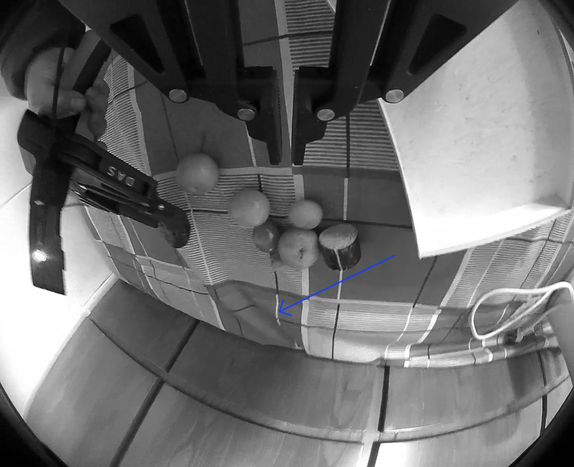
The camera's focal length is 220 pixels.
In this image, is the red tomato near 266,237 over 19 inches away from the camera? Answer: Nope.
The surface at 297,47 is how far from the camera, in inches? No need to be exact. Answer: 5 inches.
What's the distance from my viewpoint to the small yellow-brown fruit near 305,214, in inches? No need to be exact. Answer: 7 inches.
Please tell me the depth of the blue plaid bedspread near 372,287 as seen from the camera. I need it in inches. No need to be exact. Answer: 9 inches.
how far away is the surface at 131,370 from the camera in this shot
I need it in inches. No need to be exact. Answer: 11 inches.
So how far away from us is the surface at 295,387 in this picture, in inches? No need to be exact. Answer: 11 inches.
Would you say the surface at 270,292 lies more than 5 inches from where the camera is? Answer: Yep.
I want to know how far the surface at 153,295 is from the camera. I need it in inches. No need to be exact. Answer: 16 inches.
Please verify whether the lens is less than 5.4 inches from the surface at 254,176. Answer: Nope.
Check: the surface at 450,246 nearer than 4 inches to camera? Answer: Nope.
